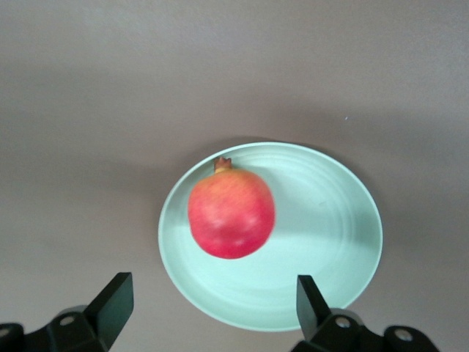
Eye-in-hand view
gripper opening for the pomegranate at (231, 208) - 3 inches.
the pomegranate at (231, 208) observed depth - 9 inches.
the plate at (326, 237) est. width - 9 inches.
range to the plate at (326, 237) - 12 inches.
